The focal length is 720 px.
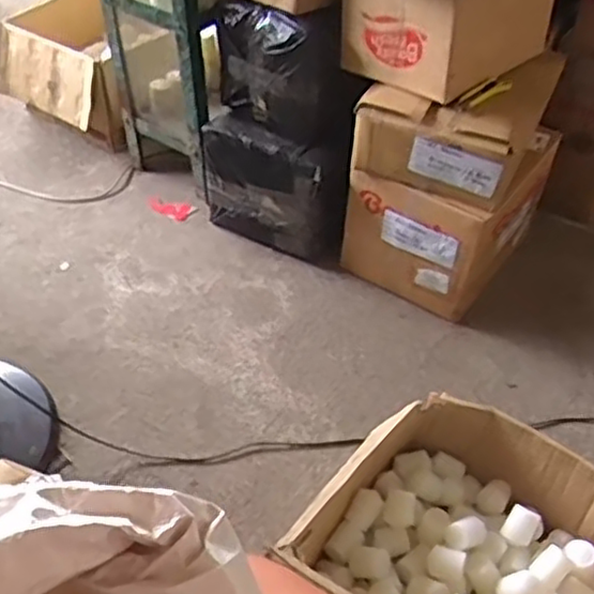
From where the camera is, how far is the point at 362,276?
1.615 meters

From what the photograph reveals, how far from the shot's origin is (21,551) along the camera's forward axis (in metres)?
0.405

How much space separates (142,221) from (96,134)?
1.068 feet

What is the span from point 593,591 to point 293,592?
45.9cm

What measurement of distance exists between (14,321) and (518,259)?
42.78 inches

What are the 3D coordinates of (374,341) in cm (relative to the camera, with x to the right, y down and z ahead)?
(16.2, 9.5, 149.7)

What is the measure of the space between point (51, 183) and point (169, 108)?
0.362 meters

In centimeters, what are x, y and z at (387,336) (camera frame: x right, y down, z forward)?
(19.3, 8.4, 151.1)

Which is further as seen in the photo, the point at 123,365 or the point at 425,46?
the point at 123,365

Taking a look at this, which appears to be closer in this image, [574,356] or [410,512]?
[410,512]

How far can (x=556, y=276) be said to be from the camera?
5.253 feet

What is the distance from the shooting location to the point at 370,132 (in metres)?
1.352

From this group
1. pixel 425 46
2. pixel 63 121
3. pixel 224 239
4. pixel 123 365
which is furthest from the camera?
pixel 63 121

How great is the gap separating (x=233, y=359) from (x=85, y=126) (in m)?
0.811

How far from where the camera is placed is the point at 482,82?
1.311 m

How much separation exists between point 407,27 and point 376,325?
0.593 meters

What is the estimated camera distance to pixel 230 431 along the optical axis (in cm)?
131.0

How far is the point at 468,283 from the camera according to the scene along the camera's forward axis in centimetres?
146.3

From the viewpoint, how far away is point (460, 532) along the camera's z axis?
85.7 cm

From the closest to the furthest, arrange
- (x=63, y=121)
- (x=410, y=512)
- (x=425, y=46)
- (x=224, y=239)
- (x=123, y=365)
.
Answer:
1. (x=410, y=512)
2. (x=425, y=46)
3. (x=123, y=365)
4. (x=224, y=239)
5. (x=63, y=121)

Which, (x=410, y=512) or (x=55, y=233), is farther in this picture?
(x=55, y=233)

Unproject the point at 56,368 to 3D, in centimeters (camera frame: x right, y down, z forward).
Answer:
(-46.5, 13.9, 139.1)

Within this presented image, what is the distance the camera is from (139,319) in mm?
1501
